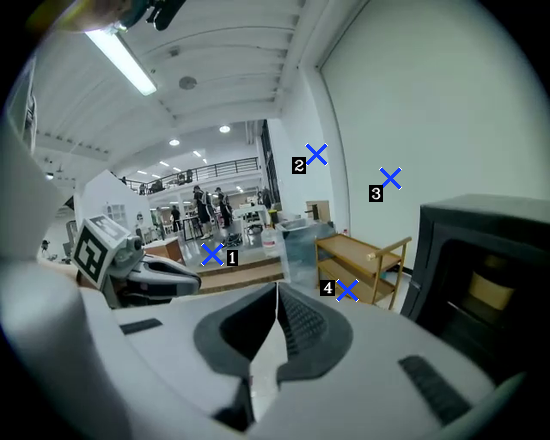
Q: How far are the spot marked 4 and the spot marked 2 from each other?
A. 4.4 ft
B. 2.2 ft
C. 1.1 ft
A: A. 4.4 ft
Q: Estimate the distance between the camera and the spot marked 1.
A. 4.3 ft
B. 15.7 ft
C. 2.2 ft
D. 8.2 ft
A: D. 8.2 ft
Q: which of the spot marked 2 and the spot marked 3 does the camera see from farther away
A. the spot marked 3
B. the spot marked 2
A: B. the spot marked 2
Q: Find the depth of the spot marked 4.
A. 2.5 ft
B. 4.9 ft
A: A. 2.5 ft
